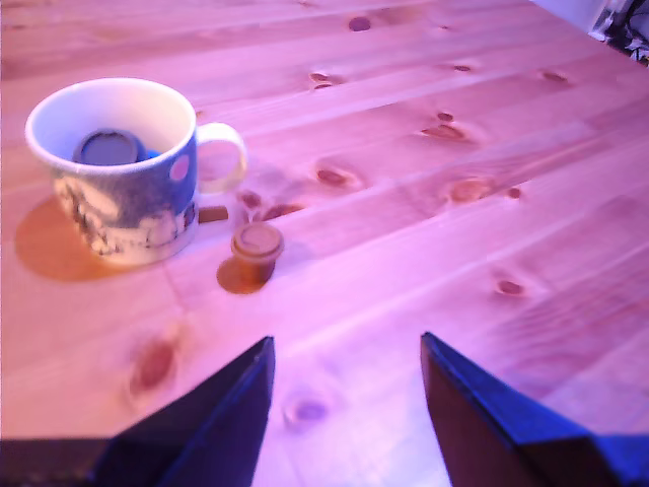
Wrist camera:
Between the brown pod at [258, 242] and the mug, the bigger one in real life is the mug.
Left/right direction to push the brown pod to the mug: left.
